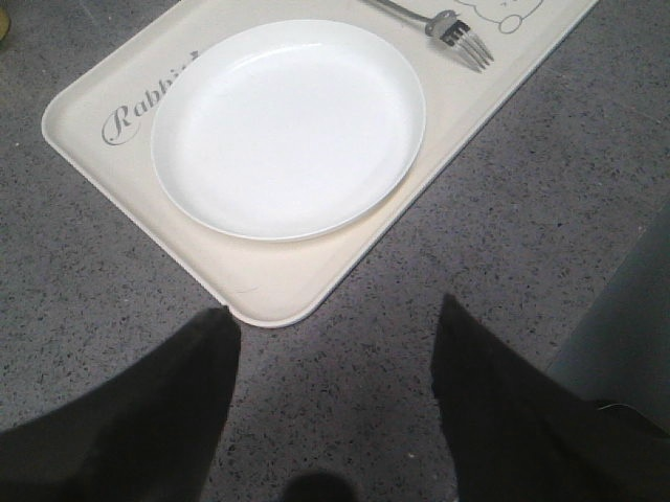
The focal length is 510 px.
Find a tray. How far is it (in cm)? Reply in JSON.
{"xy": [270, 282], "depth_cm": 30.9}
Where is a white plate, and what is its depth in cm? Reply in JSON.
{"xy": [289, 130], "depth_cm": 36.1}
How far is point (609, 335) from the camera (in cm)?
27.4
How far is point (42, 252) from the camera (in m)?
0.342
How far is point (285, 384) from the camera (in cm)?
28.1
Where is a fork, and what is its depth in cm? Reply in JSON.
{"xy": [445, 28], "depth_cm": 37.7}
